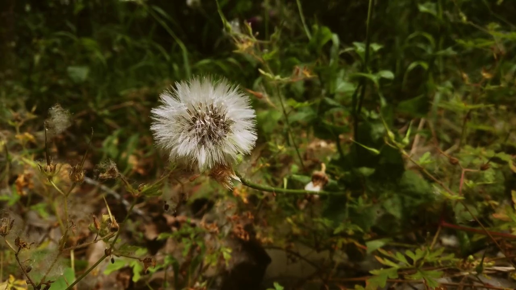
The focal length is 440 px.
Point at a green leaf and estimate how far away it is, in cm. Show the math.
Location: (368, 148)
Edge pixels: (351, 140), (379, 153)
Size in the image = sqrt((379 - 351)**2 + (153 - 140)**2) = 31 px
Real size ~ 1.2 cm
Depth = focal length * real size / size in the image = 440 * 1.2 / 31 = 17.0 cm
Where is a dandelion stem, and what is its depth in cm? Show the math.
Location: (281, 190)
Edge pixels: (240, 181), (343, 194)
Size in the image = sqrt((343 - 240)**2 + (194 - 181)**2) = 104 px
Real size ~ 3.7 cm
Depth = focal length * real size / size in the image = 440 * 3.7 / 104 = 15.7 cm
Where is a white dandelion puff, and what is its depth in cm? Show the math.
Location: (204, 123)
Edge pixels: (151, 117), (254, 128)
Size in the image = sqrt((254 - 151)**2 + (128 - 117)**2) = 104 px
Real size ~ 3.4 cm
Depth = focal length * real size / size in the image = 440 * 3.4 / 104 = 14.4 cm
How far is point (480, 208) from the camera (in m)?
0.192
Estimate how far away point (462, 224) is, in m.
0.190
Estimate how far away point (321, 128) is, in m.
0.206
